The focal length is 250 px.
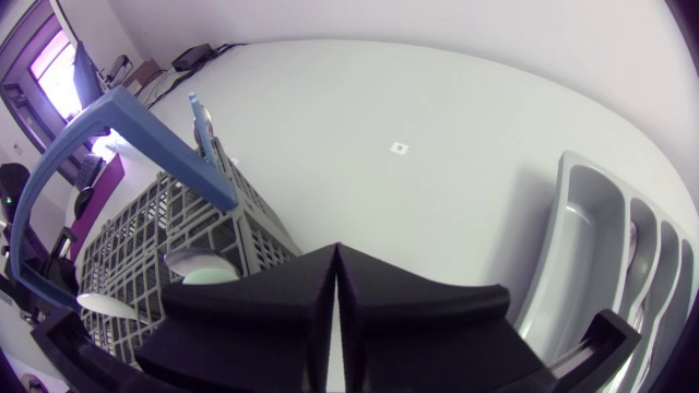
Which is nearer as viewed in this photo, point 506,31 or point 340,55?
point 506,31

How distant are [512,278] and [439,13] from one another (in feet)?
1.393

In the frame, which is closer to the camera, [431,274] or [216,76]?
[431,274]

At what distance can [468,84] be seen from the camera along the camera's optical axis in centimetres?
31.3

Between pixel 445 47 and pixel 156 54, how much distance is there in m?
1.962

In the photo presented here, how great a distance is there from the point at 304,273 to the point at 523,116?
337 mm

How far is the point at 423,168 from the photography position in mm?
252

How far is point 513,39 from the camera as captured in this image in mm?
289

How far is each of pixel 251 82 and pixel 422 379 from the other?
0.571 m

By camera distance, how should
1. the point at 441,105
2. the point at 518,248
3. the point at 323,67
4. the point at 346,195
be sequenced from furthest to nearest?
1. the point at 323,67
2. the point at 441,105
3. the point at 346,195
4. the point at 518,248

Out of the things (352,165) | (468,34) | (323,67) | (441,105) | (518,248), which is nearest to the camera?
(518,248)

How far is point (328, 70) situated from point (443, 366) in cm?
46.6

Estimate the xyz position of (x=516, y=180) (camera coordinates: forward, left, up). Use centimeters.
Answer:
(21.2, -18.4, 0.4)

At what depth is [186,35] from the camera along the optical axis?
884mm

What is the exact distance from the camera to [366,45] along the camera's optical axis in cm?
45.7

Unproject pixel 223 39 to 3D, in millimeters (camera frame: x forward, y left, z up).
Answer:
(768, 450, 559)

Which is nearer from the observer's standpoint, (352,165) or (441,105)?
(352,165)

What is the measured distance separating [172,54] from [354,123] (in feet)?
5.119

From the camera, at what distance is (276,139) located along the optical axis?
34.4 cm

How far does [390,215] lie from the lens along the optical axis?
0.758 feet

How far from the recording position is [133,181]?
427 mm

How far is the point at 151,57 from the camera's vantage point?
142.0cm

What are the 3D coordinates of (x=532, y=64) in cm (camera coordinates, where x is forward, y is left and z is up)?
(29.8, -33.7, 20.8)
